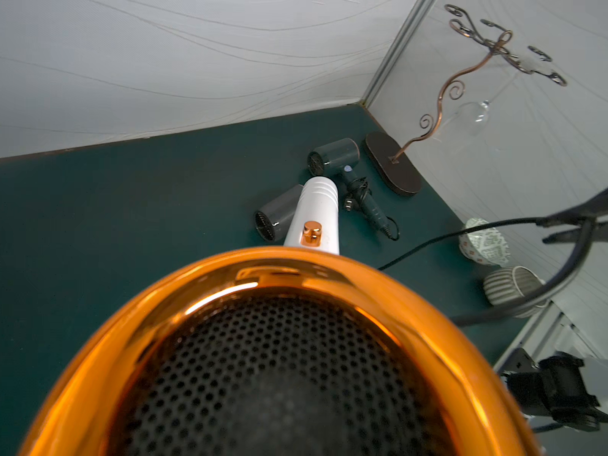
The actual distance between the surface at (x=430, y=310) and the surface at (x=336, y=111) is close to 82 centimeters.
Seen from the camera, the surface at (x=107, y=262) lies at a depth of 39 centimeters.
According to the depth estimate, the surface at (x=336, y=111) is 81 centimeters from the camera.
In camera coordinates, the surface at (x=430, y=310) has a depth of 7 centimeters.
